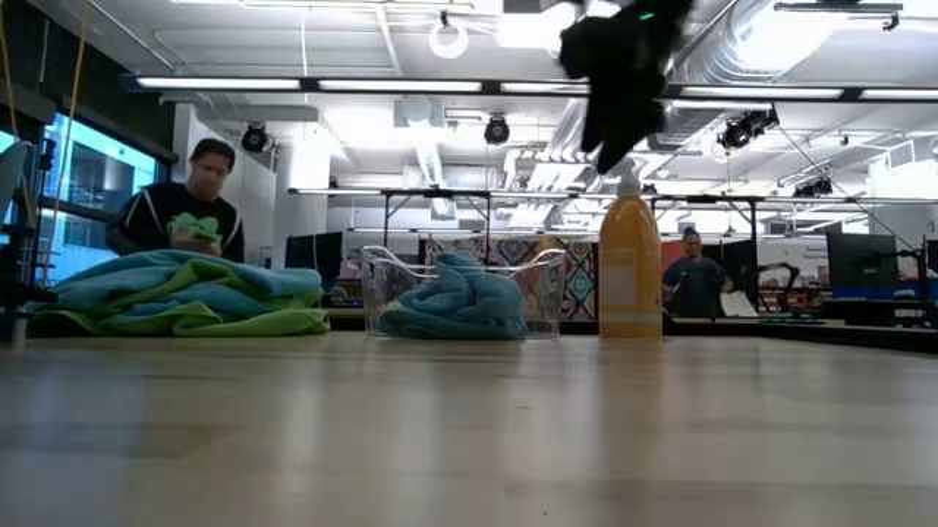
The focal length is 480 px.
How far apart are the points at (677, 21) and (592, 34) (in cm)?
9.9
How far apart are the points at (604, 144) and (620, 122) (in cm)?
2.8
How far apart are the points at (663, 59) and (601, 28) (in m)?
0.086
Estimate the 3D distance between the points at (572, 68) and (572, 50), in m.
0.032
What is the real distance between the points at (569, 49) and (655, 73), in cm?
8.7
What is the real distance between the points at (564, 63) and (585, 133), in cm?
10.2
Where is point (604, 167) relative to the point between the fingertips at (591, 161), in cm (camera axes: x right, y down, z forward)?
1.8, 0.2, 1.9
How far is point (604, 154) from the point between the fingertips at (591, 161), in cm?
3.2
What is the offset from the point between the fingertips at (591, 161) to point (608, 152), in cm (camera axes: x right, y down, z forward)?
2.3, -1.3, 2.0
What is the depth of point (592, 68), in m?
0.418
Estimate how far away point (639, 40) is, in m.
0.371
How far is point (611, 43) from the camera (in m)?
0.381
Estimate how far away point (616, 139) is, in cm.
49.0
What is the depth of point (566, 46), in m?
0.473
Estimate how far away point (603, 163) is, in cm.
48.9
